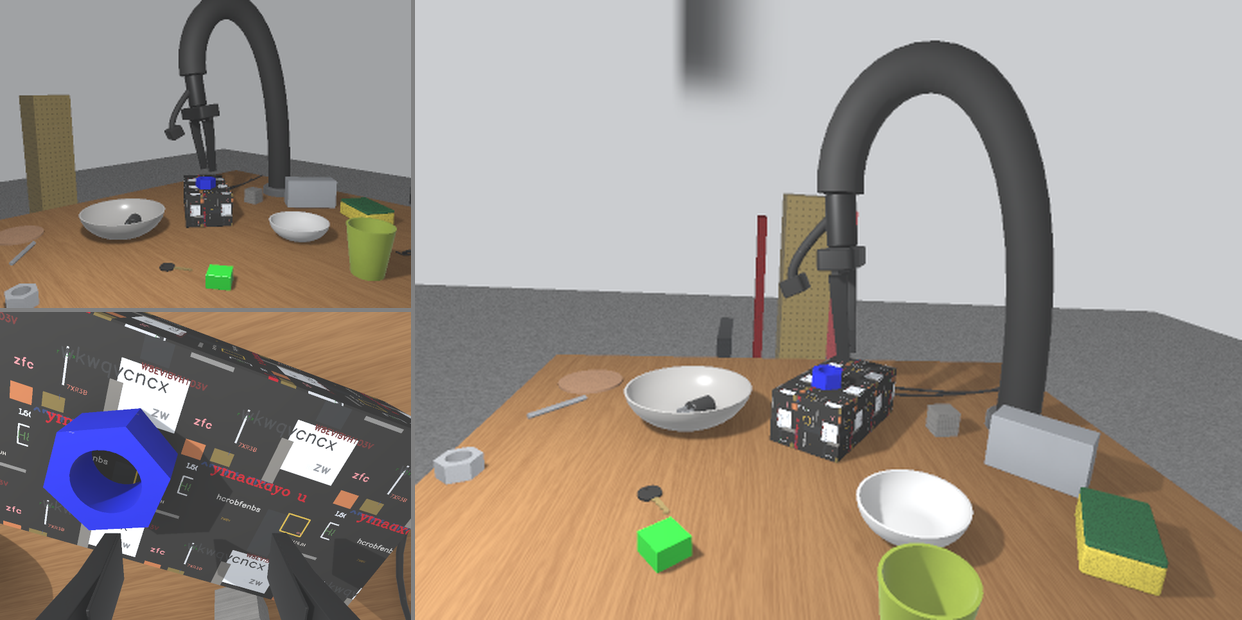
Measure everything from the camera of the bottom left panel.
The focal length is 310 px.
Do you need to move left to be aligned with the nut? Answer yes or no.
yes
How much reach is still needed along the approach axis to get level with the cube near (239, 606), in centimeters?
around 9.6 centimeters
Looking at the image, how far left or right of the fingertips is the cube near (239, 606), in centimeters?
right: 3.2 centimeters
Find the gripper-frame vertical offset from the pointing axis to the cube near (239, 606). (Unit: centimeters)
down: 11.4 centimeters
